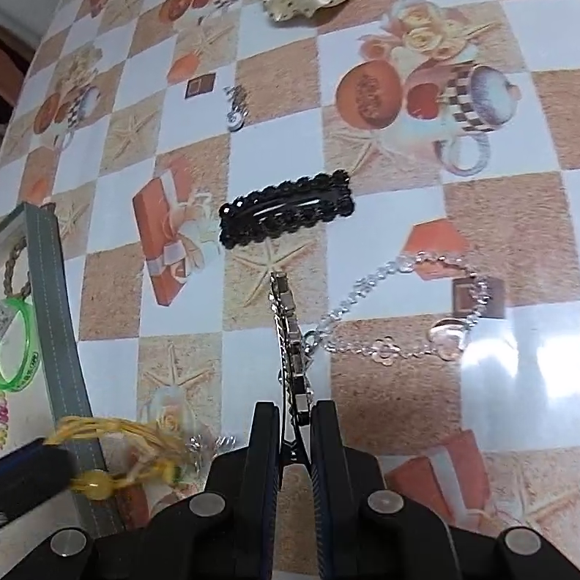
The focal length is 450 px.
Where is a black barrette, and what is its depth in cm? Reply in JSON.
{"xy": [292, 205], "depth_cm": 24.7}
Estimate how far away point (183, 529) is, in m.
0.072
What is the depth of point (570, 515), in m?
0.160
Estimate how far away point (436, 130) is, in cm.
22.4
